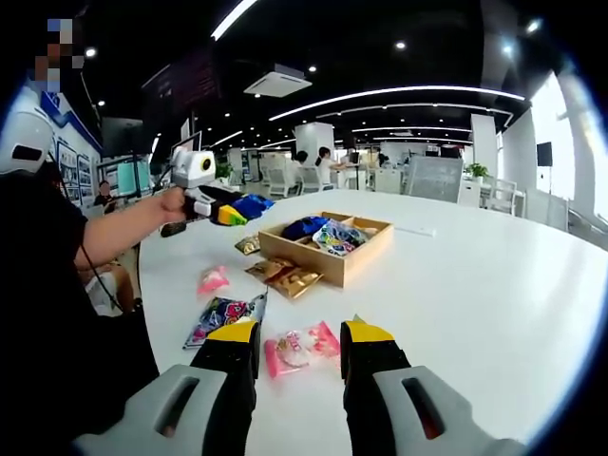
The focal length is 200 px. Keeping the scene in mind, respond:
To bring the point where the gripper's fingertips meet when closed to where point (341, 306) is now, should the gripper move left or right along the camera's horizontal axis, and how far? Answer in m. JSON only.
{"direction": "right", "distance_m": 0.040}

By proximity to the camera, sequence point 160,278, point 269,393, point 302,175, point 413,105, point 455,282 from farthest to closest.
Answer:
point 413,105
point 302,175
point 160,278
point 455,282
point 269,393

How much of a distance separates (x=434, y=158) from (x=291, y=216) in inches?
43.49

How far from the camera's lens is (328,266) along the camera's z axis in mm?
284

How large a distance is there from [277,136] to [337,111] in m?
1.82

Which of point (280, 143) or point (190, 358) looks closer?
point (190, 358)

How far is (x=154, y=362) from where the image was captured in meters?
0.14

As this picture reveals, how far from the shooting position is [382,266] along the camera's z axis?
1.043 ft

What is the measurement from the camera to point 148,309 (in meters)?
0.22

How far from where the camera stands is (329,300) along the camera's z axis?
9.79 inches

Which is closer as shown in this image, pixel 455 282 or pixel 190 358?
pixel 190 358

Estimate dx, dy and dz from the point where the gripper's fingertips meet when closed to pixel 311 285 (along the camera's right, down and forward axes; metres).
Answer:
(0.004, 0.023, 0.157)

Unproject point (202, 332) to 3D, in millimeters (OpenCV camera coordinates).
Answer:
(-109, 112, 184)

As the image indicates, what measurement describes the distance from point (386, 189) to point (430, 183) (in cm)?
423.8

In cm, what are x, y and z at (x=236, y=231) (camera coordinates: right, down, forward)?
(-18.6, -0.2, 55.8)

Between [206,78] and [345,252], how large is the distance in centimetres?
90.5

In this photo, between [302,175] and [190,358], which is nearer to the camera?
[190,358]

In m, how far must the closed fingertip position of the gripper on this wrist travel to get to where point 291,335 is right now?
0.06

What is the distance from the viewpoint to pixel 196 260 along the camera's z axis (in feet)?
1.25

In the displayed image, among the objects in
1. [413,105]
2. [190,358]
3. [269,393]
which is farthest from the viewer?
[413,105]

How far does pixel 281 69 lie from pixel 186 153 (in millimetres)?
3154

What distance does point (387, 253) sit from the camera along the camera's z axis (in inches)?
14.32

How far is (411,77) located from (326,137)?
311.9cm

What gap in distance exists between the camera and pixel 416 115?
4360 millimetres

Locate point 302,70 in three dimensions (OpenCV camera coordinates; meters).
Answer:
(0.035, -2.765, 2.608)

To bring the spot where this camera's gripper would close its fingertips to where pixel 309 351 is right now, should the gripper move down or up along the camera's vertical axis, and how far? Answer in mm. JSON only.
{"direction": "down", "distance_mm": 47}

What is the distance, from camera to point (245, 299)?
25.8 cm
